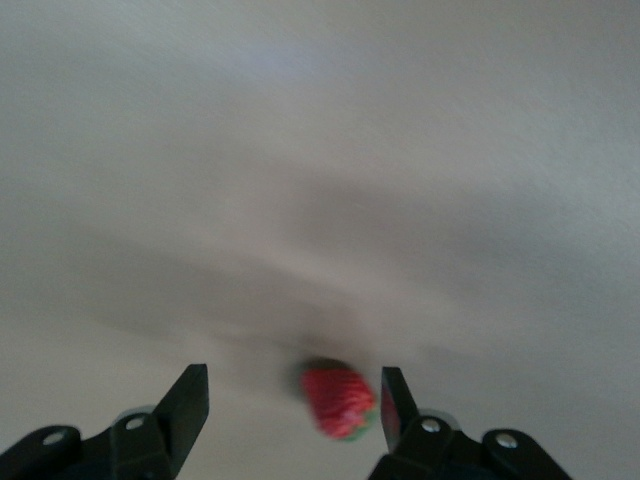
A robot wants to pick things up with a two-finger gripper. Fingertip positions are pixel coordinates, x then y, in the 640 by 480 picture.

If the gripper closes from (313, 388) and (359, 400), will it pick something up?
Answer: No

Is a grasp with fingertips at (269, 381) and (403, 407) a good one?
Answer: Yes

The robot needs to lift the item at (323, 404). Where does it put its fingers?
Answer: [[326, 345], [350, 442]]

